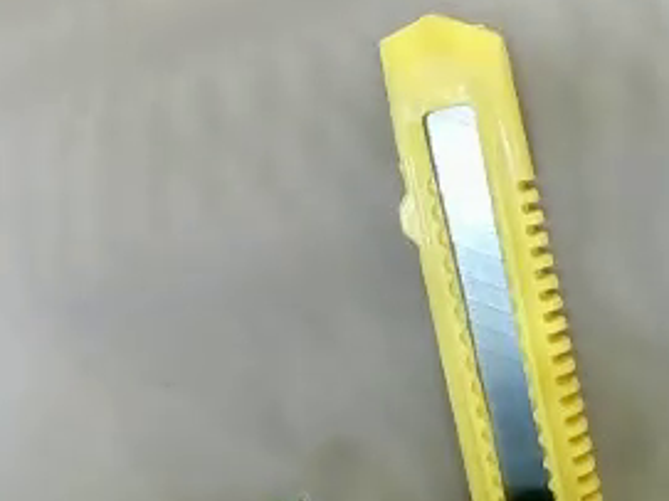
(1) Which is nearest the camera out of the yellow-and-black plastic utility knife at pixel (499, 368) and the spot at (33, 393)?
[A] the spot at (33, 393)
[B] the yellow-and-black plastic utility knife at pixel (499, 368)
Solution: [B] the yellow-and-black plastic utility knife at pixel (499, 368)
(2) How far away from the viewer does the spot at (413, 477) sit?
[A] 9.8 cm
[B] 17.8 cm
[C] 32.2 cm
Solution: [B] 17.8 cm
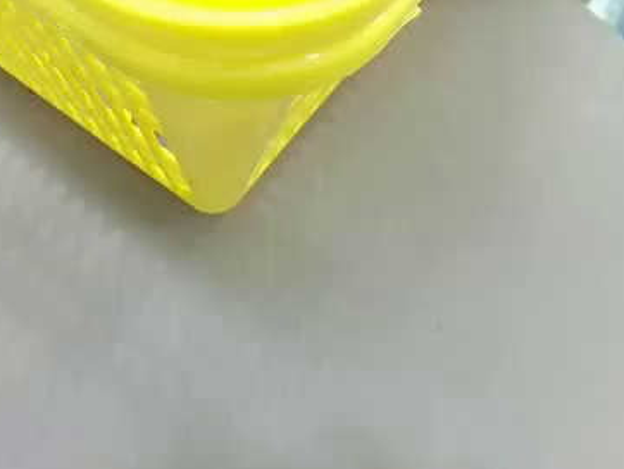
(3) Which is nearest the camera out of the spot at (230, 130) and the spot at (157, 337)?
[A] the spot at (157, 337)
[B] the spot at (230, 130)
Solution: [B] the spot at (230, 130)
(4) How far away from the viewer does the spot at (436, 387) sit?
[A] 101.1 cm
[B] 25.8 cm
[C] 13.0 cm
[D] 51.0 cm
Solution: [B] 25.8 cm
